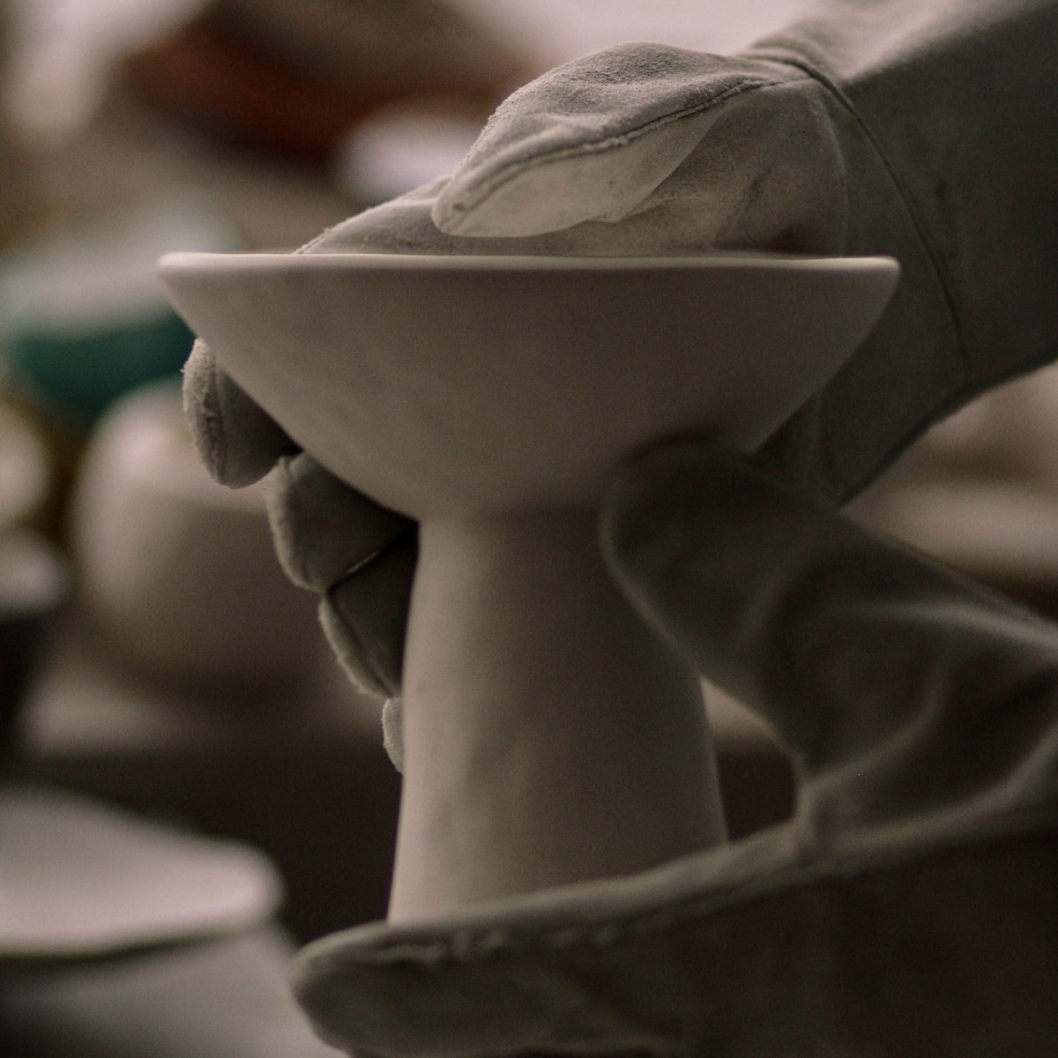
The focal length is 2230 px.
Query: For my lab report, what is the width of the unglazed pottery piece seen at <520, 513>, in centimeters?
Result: 14.0 centimeters
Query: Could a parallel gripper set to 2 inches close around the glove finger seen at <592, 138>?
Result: Yes.
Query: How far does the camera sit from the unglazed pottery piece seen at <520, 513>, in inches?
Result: 20.0 inches, roughly.
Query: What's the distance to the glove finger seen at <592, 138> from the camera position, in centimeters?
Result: Somewhere near 44.4 centimeters.
